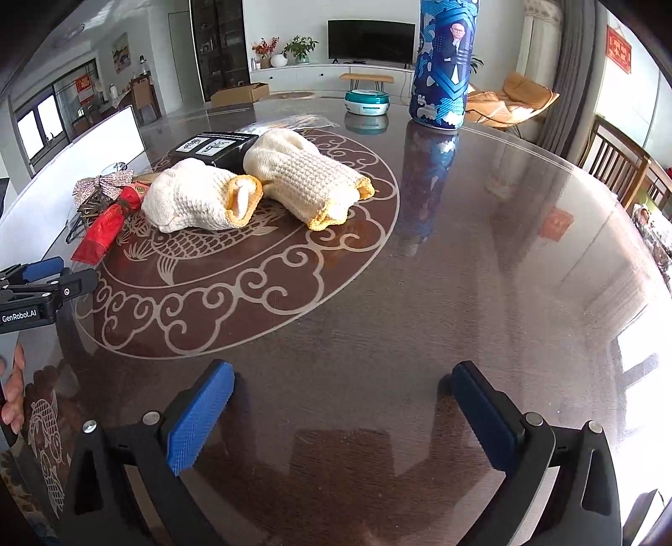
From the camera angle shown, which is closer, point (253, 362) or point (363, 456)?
point (363, 456)

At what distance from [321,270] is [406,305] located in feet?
0.157

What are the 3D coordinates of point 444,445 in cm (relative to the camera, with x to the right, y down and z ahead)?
(4.2, 6.3, 8.5)

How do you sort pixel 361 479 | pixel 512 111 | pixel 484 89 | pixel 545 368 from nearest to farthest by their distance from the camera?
pixel 361 479 → pixel 545 368 → pixel 512 111 → pixel 484 89

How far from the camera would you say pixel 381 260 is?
0.142 metres

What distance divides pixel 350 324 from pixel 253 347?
0.152 ft

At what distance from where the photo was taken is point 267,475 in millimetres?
79

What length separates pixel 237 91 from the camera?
71.70 inches

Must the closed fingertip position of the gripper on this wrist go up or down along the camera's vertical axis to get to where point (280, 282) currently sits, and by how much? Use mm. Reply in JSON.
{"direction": "up", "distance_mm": 40}

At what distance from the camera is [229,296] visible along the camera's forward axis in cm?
12.8

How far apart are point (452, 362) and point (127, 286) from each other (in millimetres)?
200

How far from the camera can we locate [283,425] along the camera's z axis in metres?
0.092

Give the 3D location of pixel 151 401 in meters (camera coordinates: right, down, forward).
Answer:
(-0.091, 0.055, 0.092)

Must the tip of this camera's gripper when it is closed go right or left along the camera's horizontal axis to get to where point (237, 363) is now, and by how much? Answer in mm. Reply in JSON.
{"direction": "left", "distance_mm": 47}

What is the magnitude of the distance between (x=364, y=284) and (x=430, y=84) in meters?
0.289

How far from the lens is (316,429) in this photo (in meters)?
0.091

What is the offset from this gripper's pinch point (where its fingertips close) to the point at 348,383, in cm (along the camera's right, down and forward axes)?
(0.2, 0.3, -2.7)

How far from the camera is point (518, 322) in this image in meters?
0.117

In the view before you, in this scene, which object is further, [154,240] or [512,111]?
[512,111]

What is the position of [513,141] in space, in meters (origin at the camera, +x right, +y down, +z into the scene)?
(0.282, -0.240, 0.301)

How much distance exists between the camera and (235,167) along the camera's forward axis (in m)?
0.185

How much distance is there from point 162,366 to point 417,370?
0.122m

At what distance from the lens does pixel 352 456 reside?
85 millimetres

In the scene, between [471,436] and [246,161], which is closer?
[471,436]

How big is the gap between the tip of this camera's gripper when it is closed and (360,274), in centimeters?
4.6

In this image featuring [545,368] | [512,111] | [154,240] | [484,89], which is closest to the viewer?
[545,368]

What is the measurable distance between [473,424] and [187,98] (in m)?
4.446
